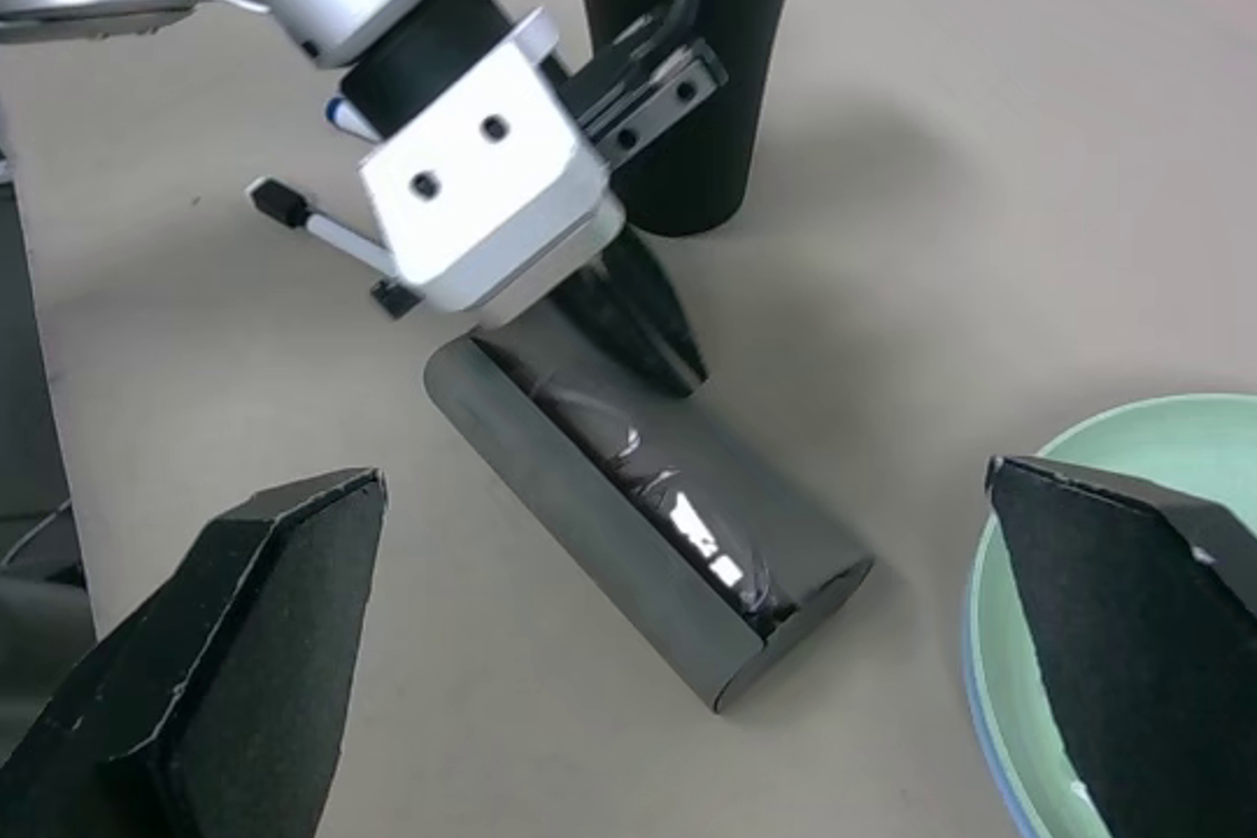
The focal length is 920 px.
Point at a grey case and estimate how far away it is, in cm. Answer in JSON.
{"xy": [641, 515], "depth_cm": 27.7}
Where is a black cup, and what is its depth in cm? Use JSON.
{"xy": [687, 29], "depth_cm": 22.6}
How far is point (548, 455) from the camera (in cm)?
29.2
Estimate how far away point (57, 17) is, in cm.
23.6
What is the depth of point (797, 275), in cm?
36.7
